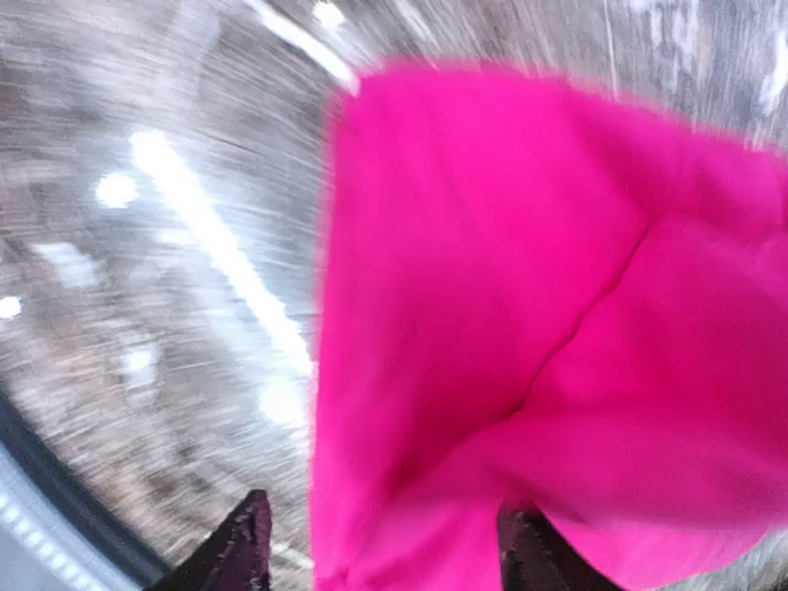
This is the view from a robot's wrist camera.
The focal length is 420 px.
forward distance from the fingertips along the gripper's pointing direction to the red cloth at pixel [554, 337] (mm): 46
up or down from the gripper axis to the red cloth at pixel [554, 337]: up
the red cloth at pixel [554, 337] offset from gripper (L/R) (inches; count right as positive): 2.1
